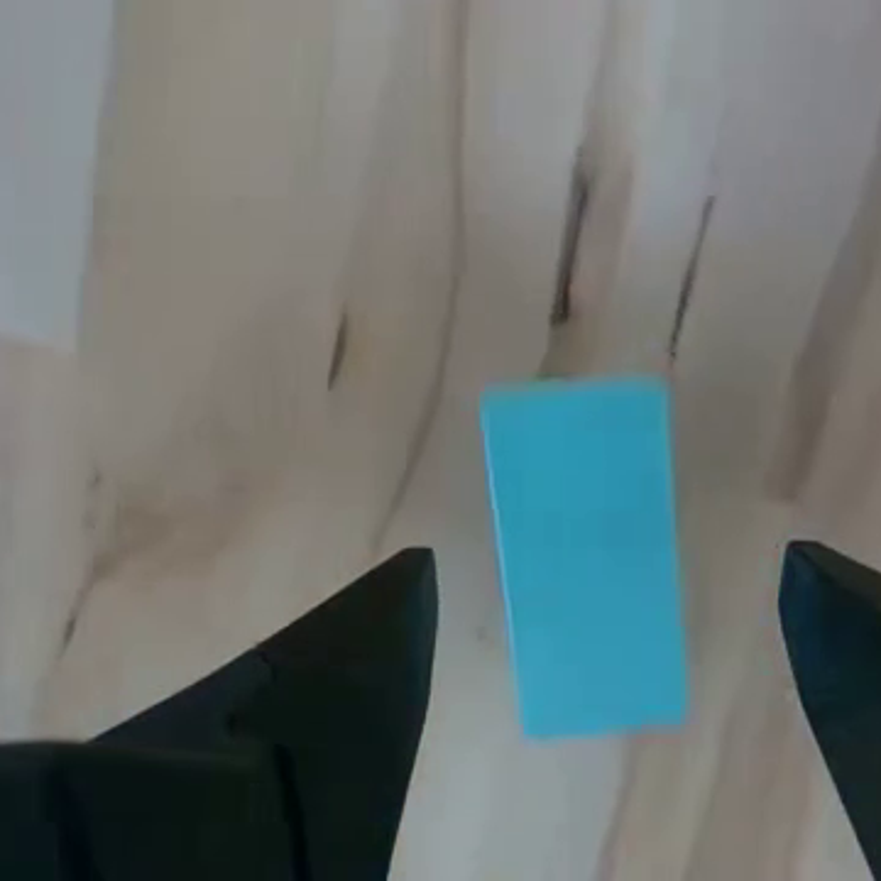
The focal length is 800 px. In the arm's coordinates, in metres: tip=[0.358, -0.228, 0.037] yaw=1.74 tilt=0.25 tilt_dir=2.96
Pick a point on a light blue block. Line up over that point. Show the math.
Light blue block: at (588, 551)
Where the gripper would land: (580, 534)
Error right in the picture ≈ 0.001 m
Error up in the picture ≈ -0.003 m
Picture right, in the arm's axes = (cos(yaw), sin(yaw)) = (cos(1.74), sin(1.74)) = (-0.168, 0.986)
Picture up, in the arm's axes = (-sin(yaw), cos(yaw)) = (-0.986, -0.168)
Move = error right × picture right + error up × picture up = 0.001 × (-0.168, 0.986) + (-0.003) × (-0.986, -0.168) = (0.003, 0.001) m
Target = tip + move = (0.358, -0.228) + (0.003, 0.001) = (0.361, -0.227) m
Length of the move = √(0.003² + 0.001²) = 0.003 m
Lined up before moving (within 0.02 m)? 0.003 < 0.02, so yes
